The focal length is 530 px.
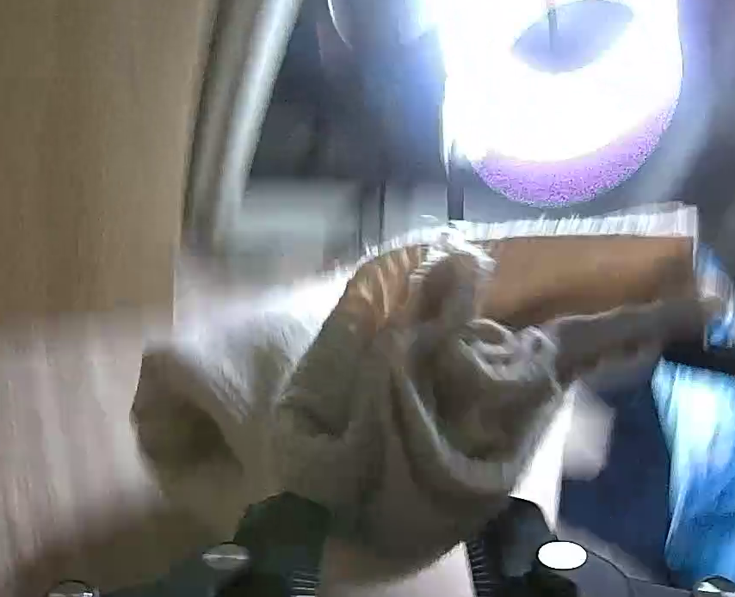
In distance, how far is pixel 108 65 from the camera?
1.082 ft

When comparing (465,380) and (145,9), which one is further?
(145,9)

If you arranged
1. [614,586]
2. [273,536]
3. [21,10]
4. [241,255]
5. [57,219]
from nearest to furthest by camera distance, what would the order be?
[614,586]
[273,536]
[21,10]
[57,219]
[241,255]

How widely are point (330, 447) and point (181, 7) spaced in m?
0.367

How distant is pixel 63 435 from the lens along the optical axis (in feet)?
1.042

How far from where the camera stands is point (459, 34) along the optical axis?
0.476m

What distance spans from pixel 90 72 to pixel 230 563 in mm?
373

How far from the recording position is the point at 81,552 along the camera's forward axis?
0.261m

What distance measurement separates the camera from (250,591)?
0.237 feet

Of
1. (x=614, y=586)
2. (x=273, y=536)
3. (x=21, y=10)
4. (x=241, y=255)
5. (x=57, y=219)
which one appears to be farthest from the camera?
(x=241, y=255)

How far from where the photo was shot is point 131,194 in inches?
15.42

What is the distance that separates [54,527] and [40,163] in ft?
0.846

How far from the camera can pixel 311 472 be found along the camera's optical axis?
0.333ft

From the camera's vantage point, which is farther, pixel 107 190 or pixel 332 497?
pixel 107 190

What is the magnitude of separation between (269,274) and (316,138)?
0.236 metres

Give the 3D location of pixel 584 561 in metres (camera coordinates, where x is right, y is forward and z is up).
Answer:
(0.034, 0.071, -0.042)

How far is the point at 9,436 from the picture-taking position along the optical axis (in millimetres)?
298

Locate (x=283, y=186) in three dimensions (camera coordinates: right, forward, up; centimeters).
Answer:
(-11.1, 68.1, 14.8)

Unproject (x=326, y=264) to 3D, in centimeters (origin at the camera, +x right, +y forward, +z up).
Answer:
(-4.5, 57.9, 3.7)

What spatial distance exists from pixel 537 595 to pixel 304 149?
0.665 meters

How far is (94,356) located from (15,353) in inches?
2.70

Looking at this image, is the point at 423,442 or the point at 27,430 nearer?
the point at 423,442

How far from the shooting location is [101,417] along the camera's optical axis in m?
0.343
